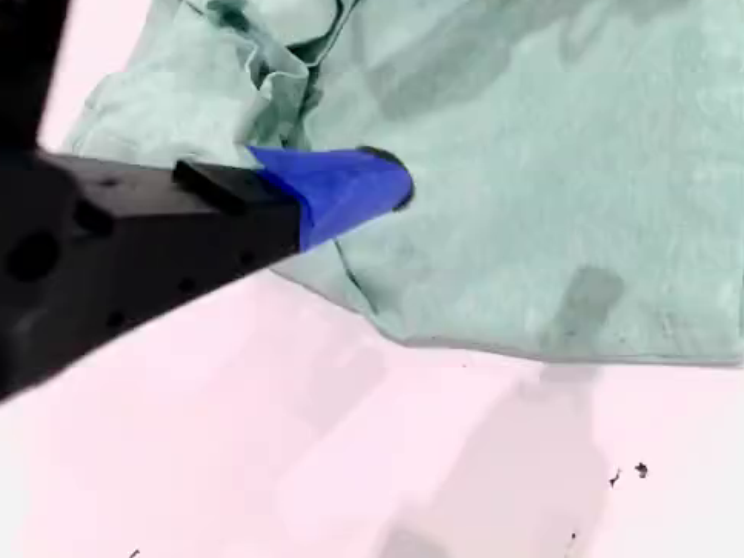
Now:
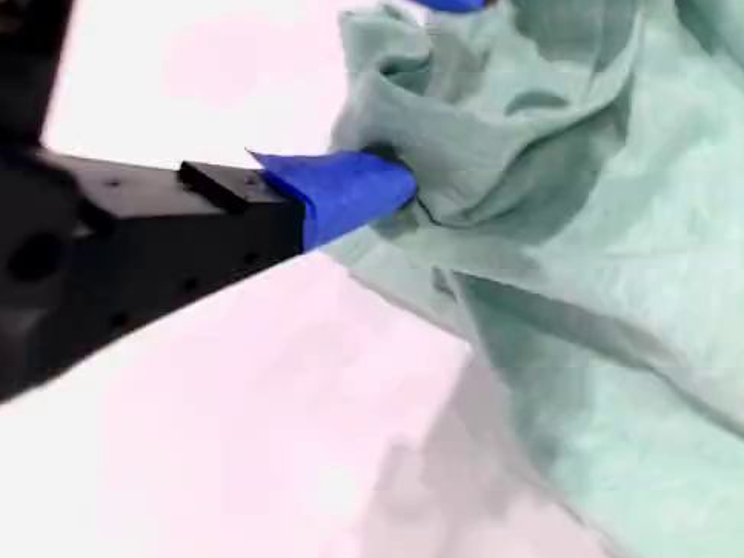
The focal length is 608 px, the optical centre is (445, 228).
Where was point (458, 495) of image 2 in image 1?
[280, 377]
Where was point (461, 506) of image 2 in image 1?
[282, 384]
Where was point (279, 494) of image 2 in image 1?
[163, 428]
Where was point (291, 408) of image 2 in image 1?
[173, 359]
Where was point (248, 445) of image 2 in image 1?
[141, 398]
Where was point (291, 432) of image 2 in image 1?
[172, 377]
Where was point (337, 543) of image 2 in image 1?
[203, 448]
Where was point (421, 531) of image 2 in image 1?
[258, 413]
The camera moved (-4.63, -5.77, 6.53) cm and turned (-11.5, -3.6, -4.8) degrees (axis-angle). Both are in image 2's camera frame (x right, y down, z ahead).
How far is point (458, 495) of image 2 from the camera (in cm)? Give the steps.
Same point in image 1: (280, 377)
Lens distortion: small
With the camera's turn undone = (280, 377) rotated by (11.5, 3.6, 4.8) degrees = (318, 239)
Parallax in y = 239 − 495 = -256 px
Pixels from centre = 239 − 228 = 11 px
Depth = (focal length × move down − pixels from centre × move ahead) / parallax = (608 × (-5.77) − 11 × 6.53) / (-256) = (-3508.16 − 71.83) / (-256) = -3579.99 / (-256) = 14.0 cm
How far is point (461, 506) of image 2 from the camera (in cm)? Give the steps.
Same point in image 1: (282, 384)
Lens distortion: small
With the camera's turn undone = (282, 384) rotated by (11.5, 3.6, 4.8) degrees = (319, 246)
Parallax in y = 246 − 506 = -260 px
Pixels from centre = 246 − 228 = 18 px
Depth = (focal length × move down − pixels from centre × move ahead) / parallax = (608 × (-5.77) − 18 × 6.53) / (-260) = (-3508.16 − 117.54) / (-260) = -3625.7 / (-260) = 13.9 cm
